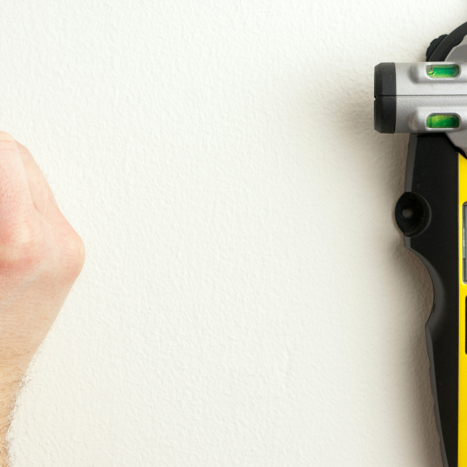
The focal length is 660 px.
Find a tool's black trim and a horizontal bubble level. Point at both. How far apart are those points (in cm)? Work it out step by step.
Tool's black trim: pixel (385, 97), depth ≈ 35.1 cm
Horizontal bubble level: pixel (442, 71), depth ≈ 35.1 cm
Offset in the image plane ≈ 3.4 cm
Depth offset = 35.1 - 35.1 = 0.0 cm
Total distance = √(offset in the image plane² + depth offset²) = √(3.4² + 0.0²) = 3.4 cm
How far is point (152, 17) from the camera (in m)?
0.39
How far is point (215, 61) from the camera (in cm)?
38.5
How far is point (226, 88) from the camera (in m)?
0.38
